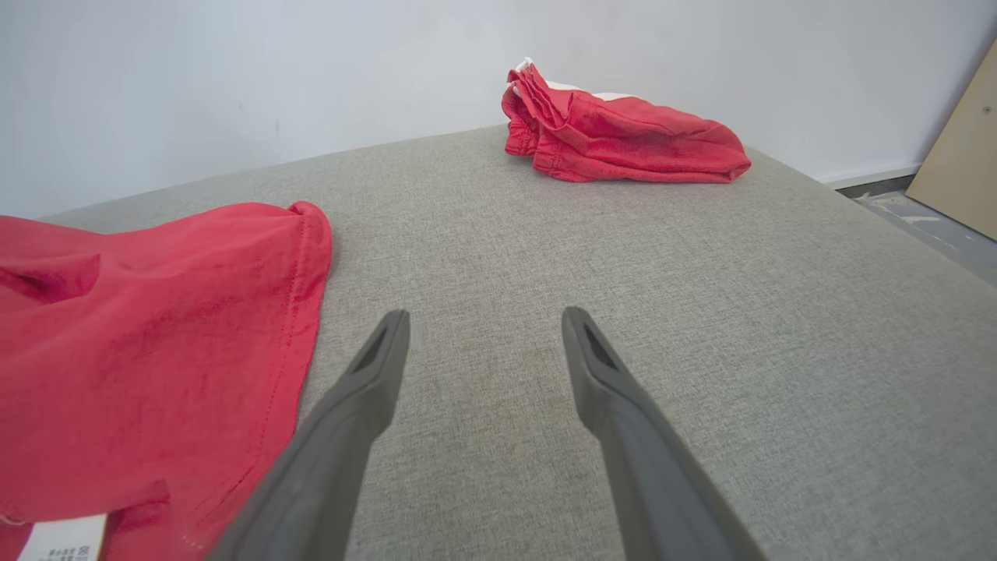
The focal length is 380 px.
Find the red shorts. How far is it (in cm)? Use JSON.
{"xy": [623, 132], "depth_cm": 26.6}
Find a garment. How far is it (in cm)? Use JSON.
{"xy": [156, 351], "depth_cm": 15.7}
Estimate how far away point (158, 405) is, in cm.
15.0
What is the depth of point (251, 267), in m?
0.19
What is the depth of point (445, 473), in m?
0.14
